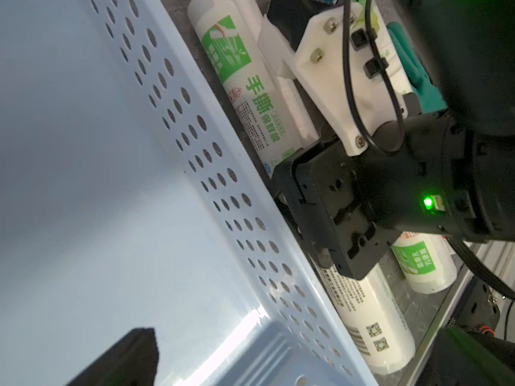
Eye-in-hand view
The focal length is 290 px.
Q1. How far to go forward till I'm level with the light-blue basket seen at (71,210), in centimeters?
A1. 8.4

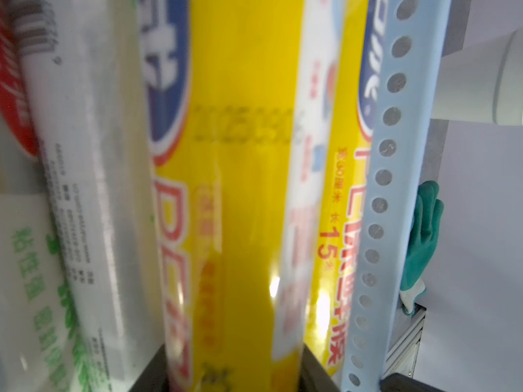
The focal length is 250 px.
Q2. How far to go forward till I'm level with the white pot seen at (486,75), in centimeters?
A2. 22.5

